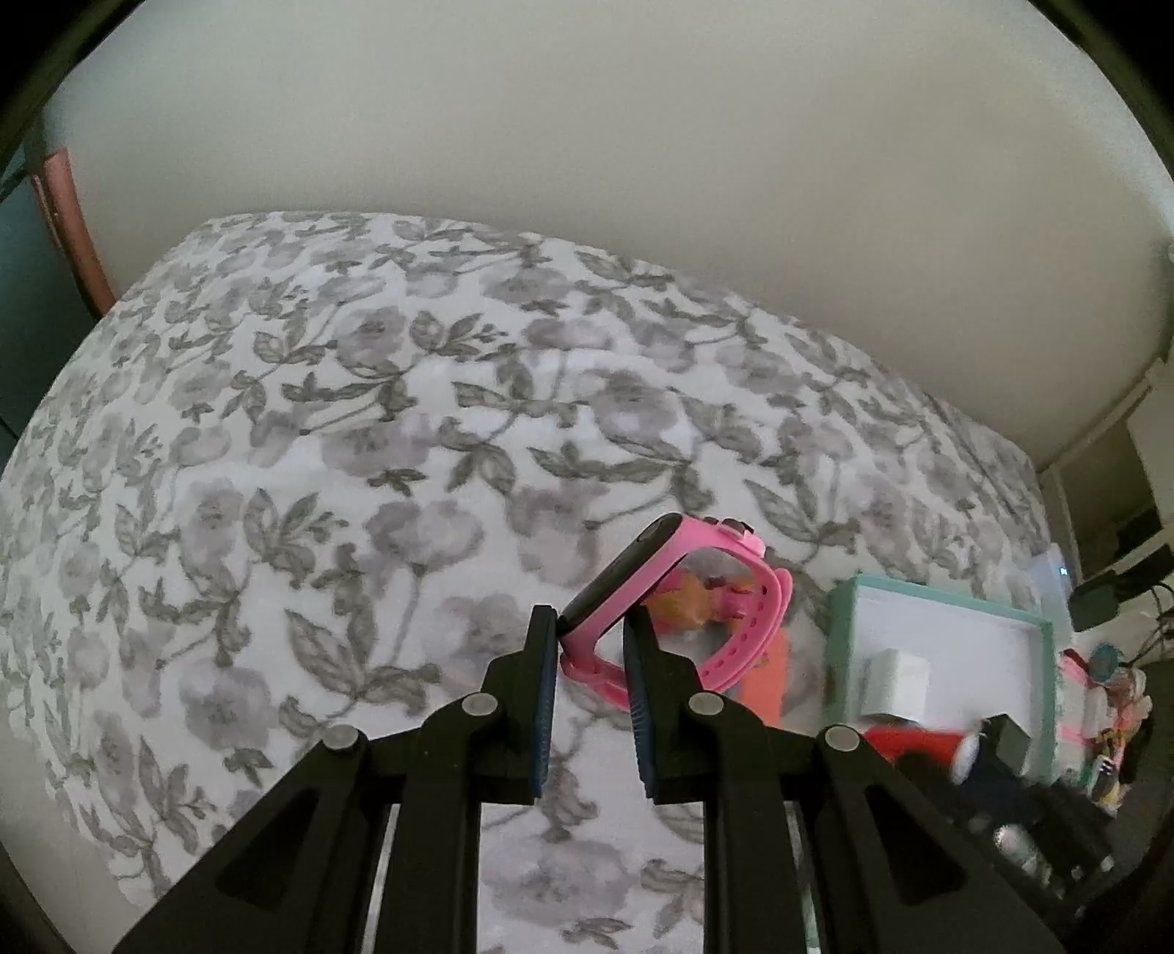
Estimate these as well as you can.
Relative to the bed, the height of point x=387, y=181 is 0.03 meters.
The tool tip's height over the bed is 0.10 meters.
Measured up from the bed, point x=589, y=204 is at 0.03 meters.
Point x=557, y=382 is 0.00 meters above the bed.
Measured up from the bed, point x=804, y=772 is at 0.17 meters.
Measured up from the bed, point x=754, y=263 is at 0.02 meters.
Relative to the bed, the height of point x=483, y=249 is 0.00 meters.
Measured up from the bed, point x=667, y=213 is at 0.05 meters.
